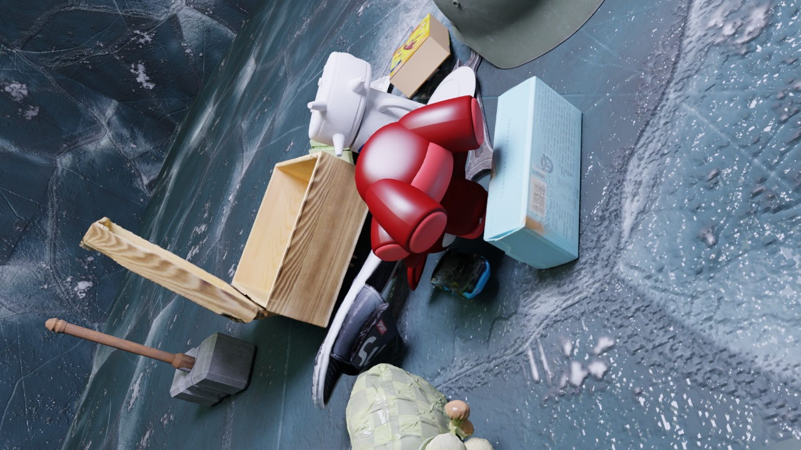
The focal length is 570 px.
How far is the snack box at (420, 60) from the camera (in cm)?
88.0
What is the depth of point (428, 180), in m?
0.520
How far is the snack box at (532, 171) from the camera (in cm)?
55.0
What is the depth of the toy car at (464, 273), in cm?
61.1
